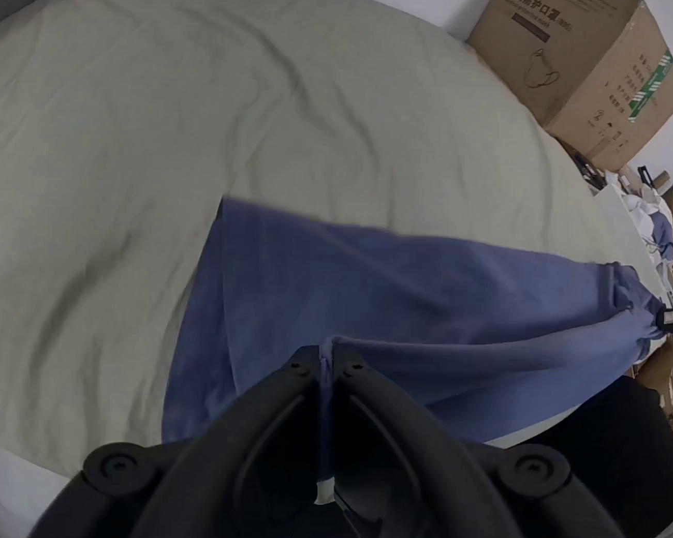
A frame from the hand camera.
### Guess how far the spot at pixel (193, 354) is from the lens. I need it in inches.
about 5.9 in

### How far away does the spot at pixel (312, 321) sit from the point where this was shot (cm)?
about 18.0 cm

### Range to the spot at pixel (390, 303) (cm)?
about 20.1 cm

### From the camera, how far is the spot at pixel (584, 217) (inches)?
about 16.7 in

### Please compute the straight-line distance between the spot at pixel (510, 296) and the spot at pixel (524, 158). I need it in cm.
about 32.8 cm

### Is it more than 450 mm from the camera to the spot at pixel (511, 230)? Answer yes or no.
no

